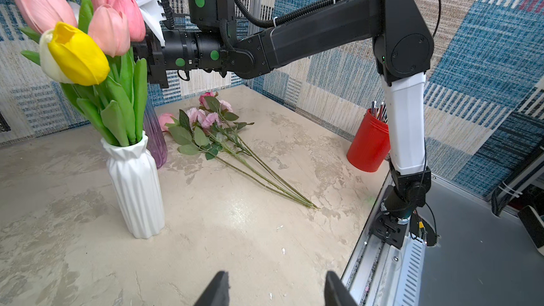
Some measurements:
Question: left/right distance from the fingertips to the white vase at [130, 163]
1: right: 198 mm 2: left: 198 mm
Answer: 2

Question: How far forward must the end effector still travel before its fingertips draw level with the white vase at [130, 163]?
1: 279 mm 2: 403 mm 3: 193 mm
Answer: 3

